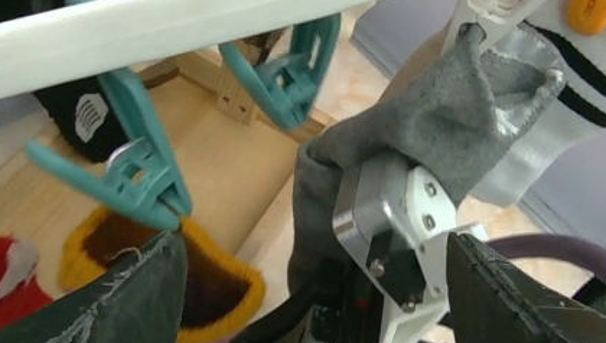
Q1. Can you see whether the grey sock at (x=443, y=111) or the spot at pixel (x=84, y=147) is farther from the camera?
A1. The spot at pixel (x=84, y=147)

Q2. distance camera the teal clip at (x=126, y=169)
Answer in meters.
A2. About 0.175 metres

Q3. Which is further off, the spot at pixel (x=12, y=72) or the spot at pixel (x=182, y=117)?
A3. The spot at pixel (x=182, y=117)

